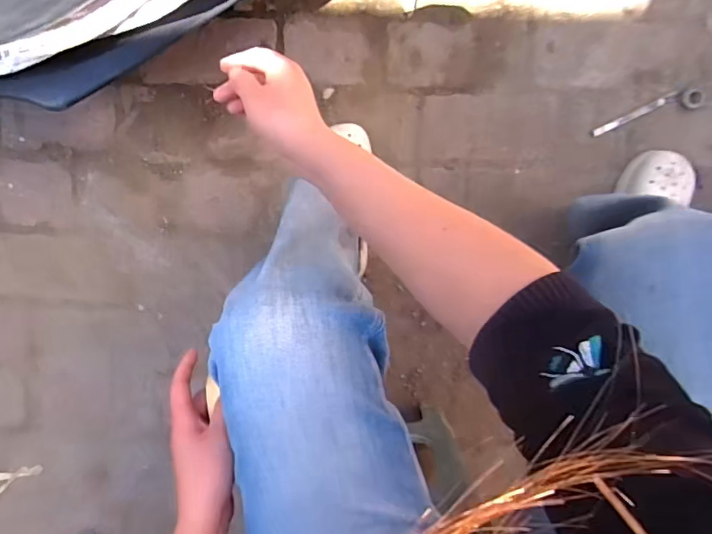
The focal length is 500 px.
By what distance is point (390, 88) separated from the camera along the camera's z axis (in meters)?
0.813

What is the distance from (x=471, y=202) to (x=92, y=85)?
597 mm

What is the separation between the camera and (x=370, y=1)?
0.797m

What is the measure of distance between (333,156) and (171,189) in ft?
1.664

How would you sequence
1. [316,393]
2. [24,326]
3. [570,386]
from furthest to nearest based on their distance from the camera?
[24,326]
[316,393]
[570,386]

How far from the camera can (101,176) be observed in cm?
77.4

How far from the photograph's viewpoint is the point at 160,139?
778mm

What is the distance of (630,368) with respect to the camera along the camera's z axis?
10.49 inches

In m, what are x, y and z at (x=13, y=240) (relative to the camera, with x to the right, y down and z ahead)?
(-0.571, -0.045, 0.758)

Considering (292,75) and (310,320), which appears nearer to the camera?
(310,320)

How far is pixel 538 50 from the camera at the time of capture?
0.830m

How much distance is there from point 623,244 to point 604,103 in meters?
0.485

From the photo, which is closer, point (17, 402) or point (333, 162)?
point (333, 162)

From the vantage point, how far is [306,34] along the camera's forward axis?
792mm

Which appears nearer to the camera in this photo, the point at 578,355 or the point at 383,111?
the point at 578,355

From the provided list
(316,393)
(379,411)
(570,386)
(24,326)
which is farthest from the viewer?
(24,326)

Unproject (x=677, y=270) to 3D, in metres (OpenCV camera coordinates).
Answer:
(0.245, 0.003, 0.422)

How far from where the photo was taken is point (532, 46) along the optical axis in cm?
83.0

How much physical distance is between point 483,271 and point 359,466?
17.6 cm

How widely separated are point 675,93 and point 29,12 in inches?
36.28

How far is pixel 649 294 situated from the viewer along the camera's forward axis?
43.0 cm

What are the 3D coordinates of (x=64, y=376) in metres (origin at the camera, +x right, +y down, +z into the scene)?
(-0.500, 0.189, 0.787)

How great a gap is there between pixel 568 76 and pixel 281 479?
2.541ft
